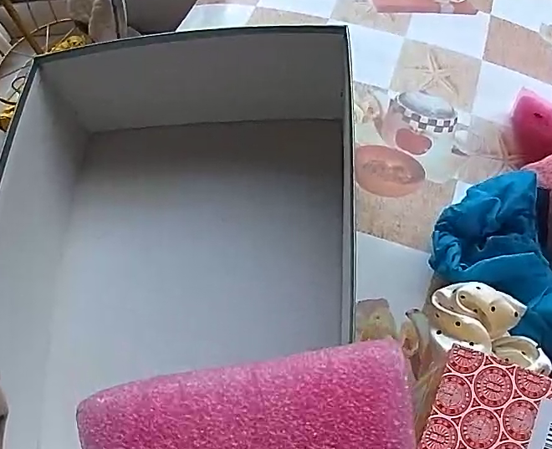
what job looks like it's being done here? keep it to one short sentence it looks like small items on the table are being packed into or sorted around an empty container.
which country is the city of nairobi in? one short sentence nairobi is in kenya.
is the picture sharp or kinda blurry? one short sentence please it's a bit soft and grainy, but the main objects are still easy to make out.
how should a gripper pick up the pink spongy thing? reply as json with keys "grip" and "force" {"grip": "pinch it across its narrower sides", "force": "gentle, since it looks soft and could get squashed"}
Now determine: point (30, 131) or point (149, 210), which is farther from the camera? Point (149, 210)
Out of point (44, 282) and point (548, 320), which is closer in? Point (548, 320)
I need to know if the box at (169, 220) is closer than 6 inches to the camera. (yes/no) No
